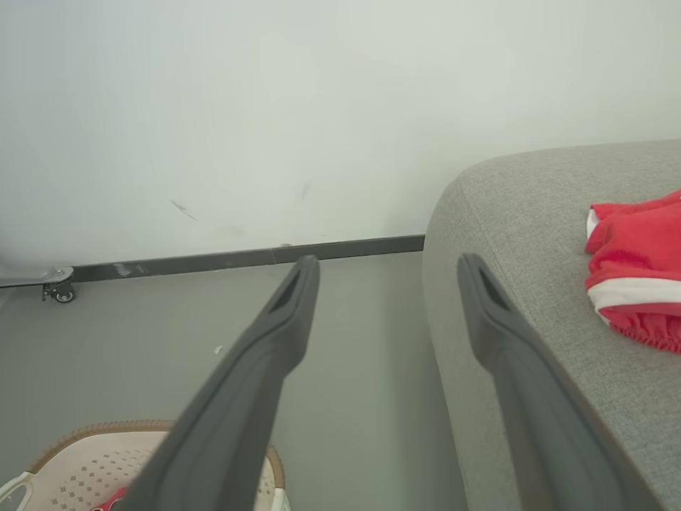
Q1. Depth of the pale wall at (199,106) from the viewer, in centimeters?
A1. Roughly 62.0 centimeters

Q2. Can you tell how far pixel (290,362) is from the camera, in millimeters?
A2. Roughly 86 millimeters

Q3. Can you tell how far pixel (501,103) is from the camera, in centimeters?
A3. Roughly 59.5 centimeters

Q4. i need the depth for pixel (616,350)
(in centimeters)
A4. Roughly 19.7 centimeters

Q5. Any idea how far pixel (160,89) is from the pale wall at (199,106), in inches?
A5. Roughly 2.5 inches

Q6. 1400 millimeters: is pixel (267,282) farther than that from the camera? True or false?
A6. False

